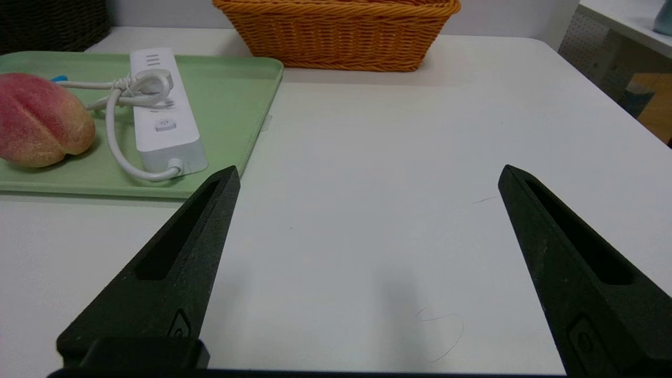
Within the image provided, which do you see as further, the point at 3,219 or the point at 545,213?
the point at 3,219

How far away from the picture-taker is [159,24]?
1.929 ft

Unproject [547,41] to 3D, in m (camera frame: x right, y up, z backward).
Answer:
(0.353, 0.253, -0.570)

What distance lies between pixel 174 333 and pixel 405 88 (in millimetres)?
397

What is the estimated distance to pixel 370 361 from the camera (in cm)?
18.0

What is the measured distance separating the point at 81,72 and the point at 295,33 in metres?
0.281

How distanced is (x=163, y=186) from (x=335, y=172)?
14.2cm

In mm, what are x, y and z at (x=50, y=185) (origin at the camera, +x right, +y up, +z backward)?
(-229, 5, -268)

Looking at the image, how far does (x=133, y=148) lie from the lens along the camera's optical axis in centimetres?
31.6

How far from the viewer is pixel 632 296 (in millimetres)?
68

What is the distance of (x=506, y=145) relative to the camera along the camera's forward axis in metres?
0.330

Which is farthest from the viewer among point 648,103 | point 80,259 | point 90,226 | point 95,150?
point 648,103

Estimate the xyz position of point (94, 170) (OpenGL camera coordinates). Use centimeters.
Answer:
(-20.9, 1.8, -29.0)

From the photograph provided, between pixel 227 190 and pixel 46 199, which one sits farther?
pixel 46 199

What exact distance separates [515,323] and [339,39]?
14.09 inches

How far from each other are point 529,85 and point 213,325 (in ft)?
1.465

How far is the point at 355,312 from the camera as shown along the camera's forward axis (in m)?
0.200

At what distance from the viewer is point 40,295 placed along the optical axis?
0.674ft

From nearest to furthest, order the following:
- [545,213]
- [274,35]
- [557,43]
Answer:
[545,213] < [274,35] < [557,43]

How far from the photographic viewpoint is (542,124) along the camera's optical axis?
36.1 centimetres

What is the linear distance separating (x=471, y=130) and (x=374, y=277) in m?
0.209

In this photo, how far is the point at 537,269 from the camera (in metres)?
0.093

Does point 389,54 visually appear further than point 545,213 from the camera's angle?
Yes
